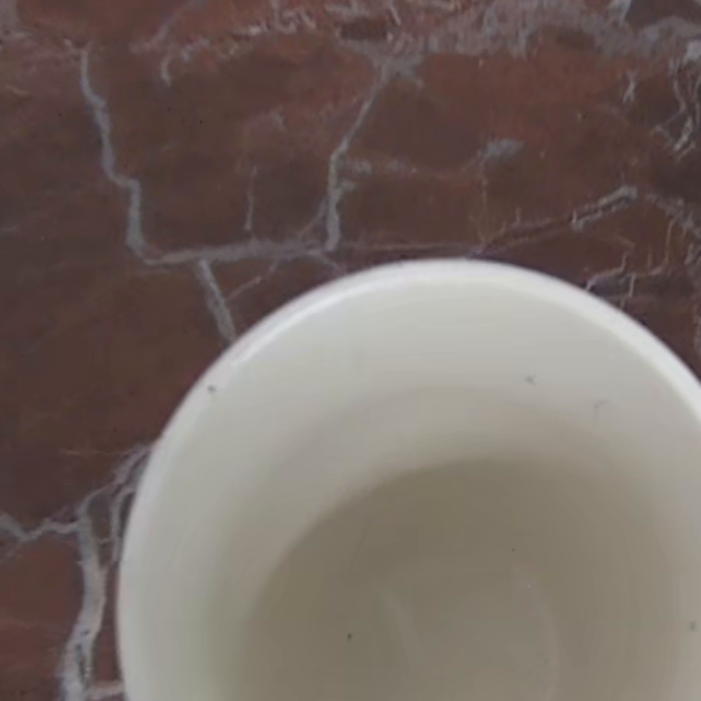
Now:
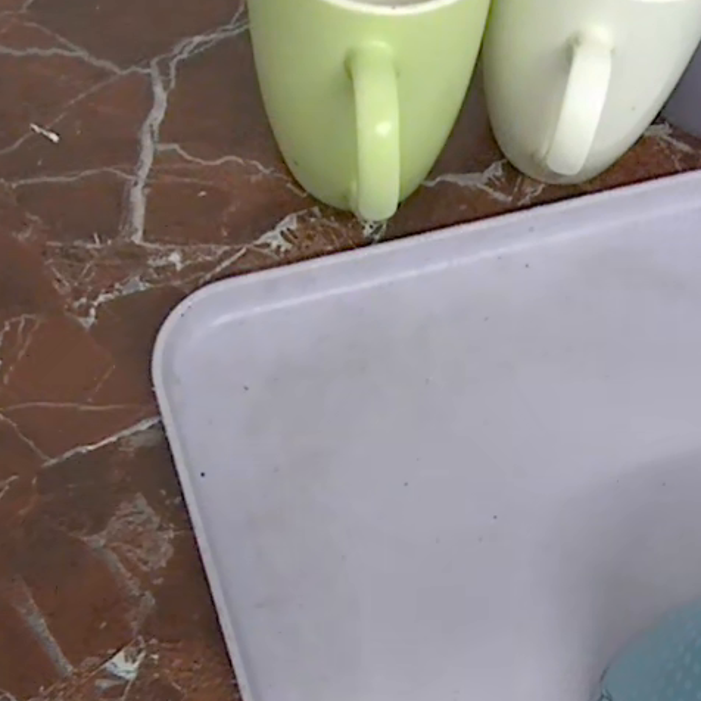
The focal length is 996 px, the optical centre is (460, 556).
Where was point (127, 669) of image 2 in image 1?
out of view
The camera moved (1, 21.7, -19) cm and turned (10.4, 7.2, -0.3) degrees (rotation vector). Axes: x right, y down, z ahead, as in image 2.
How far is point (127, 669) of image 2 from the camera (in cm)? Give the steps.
Match in image 1: out of view, so can't triangulate
Depth ≈ 32.4 cm
